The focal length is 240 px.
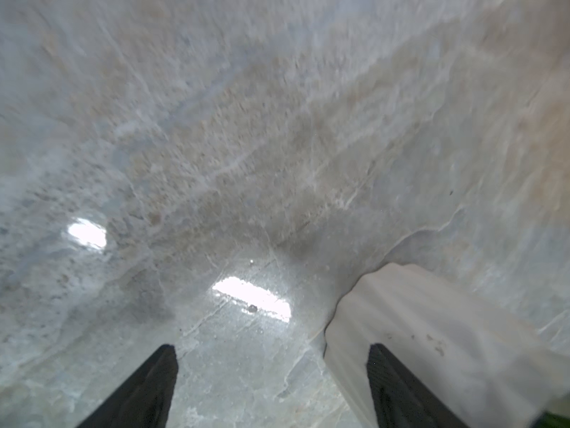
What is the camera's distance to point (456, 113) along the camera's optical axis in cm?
14.0

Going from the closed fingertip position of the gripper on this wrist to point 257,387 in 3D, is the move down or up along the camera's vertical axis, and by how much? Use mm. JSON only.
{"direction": "down", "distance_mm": 42}

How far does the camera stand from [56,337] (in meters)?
0.090

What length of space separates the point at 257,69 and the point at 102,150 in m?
0.063

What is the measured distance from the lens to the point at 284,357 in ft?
0.452

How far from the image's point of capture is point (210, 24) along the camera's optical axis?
0.084m

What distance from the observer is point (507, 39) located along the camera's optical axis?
0.458ft

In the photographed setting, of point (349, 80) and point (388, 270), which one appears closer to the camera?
point (349, 80)

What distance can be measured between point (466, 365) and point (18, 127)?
0.170m

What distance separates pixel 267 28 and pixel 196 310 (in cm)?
11.5

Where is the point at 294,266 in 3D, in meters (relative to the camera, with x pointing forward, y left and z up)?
(0.125, -0.005, -0.026)

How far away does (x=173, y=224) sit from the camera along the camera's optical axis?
9.6 centimetres

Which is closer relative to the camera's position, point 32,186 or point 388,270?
point 32,186

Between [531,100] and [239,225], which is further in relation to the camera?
[531,100]

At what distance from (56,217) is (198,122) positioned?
0.059 metres

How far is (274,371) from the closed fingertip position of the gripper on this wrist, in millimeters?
55

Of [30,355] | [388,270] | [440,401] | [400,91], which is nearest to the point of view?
[440,401]

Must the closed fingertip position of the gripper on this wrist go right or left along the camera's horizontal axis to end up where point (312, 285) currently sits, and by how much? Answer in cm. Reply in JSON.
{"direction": "right", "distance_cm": 2.0}

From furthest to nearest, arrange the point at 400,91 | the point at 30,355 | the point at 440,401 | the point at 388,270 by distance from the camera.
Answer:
the point at 388,270 → the point at 400,91 → the point at 30,355 → the point at 440,401

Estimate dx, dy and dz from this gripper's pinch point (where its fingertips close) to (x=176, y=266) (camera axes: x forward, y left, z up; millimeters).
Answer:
(6, 42, 31)

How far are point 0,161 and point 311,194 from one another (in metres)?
0.113

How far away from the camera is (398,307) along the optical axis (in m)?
0.119

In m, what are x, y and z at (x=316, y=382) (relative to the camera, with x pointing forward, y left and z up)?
(0.154, -0.020, -0.101)

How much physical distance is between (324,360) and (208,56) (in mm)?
161

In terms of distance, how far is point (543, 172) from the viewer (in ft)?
0.617

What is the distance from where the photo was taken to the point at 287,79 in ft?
0.325

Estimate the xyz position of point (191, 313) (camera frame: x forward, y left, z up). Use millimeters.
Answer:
(109, 44, -44)
